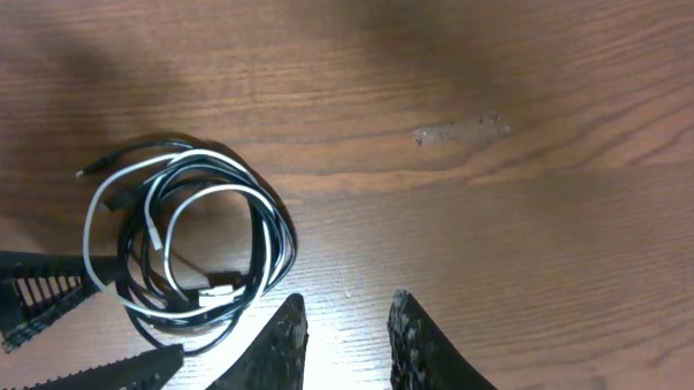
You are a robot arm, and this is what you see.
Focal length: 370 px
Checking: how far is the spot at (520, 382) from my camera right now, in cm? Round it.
32
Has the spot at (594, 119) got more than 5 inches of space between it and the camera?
Yes
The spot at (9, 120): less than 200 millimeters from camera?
No
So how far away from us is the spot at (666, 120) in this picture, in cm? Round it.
32
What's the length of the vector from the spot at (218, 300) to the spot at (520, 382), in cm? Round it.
27
